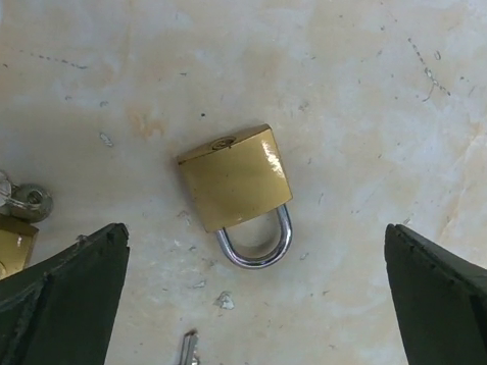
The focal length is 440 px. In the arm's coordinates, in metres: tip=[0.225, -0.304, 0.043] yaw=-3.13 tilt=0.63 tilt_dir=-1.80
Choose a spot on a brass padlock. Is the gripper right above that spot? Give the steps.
Brass padlock: at (231, 169)
Spot straight below the gripper: (246, 216)
Error right in the picture ≈ -0.006 m
Error up in the picture ≈ 0.018 m
Picture right, in the arm's axes = (cos(yaw), sin(yaw)) = (cos(-3.13), sin(-3.13)) = (-1.000, -0.012)
Picture up, in the arm's axes = (-sin(yaw), cos(yaw)) = (0.012, -1.000)
Move = error right × picture right + error up × picture up = -0.006 × (-1.000, -0.012) + 0.018 × (0.012, -1.000) = (0.006, -0.018) m
New position = tip + move = (0.225, -0.304) + (0.006, -0.018) = (0.231, -0.322) m
Length of the move = √(0.006² + (-0.018)²) = 0.019 m
Lined up (within 0.02 m)? 0.019 < 0.02, so yes
